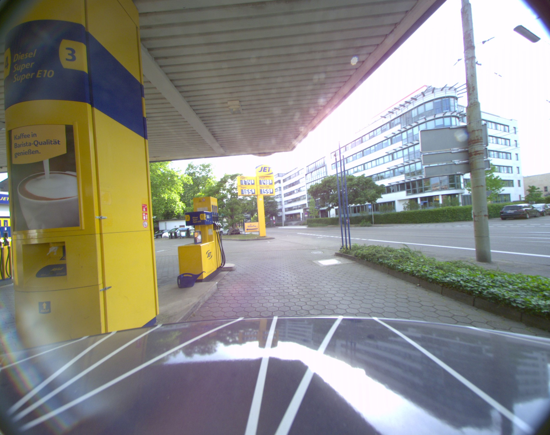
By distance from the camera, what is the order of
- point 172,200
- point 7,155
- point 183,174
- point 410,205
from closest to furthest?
1. point 7,155
2. point 410,205
3. point 172,200
4. point 183,174

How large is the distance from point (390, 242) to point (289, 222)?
5841cm

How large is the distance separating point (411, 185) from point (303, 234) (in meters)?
24.7

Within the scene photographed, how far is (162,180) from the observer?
35.3 metres

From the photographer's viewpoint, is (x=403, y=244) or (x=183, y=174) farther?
(x=183, y=174)

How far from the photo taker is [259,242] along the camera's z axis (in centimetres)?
1815

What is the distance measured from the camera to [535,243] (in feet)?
29.6

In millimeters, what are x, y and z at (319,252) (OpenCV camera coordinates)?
(2366, 1802, 10510)

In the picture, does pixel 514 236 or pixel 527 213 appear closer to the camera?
pixel 514 236

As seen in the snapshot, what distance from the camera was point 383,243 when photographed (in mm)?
12554

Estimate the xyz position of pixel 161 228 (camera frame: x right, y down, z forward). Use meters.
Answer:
(-21.05, 1.65, 35.48)

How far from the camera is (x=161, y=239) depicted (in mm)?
27412

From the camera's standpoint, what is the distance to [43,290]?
186cm

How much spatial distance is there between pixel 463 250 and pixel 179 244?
21675mm

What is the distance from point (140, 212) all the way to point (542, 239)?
17225 mm

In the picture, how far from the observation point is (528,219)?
66.5 ft

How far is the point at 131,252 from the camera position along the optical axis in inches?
95.3

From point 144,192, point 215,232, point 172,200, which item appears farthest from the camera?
point 172,200

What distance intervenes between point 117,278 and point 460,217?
32470mm

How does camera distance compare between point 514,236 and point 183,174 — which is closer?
point 514,236

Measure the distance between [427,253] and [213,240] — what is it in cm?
942

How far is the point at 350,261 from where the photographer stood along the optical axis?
7216 millimetres

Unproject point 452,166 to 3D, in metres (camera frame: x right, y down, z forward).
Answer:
(5.64, -1.70, 6.17)
